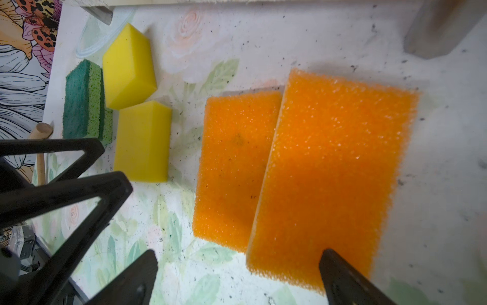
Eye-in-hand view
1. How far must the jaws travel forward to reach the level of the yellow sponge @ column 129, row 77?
17 cm.
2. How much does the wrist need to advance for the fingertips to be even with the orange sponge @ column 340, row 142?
3 cm.
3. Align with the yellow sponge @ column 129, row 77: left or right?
Left.
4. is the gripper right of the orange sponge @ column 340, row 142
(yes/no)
No.
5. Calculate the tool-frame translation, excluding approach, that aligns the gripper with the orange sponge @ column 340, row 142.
6 cm right, then 5 cm up.
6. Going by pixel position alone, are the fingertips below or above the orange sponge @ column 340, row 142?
Below.
